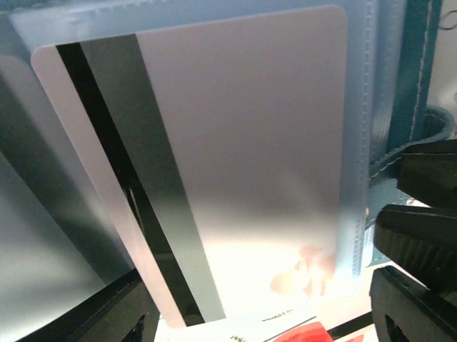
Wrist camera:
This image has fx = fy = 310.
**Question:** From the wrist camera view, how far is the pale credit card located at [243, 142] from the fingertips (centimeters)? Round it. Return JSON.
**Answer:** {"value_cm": 5}

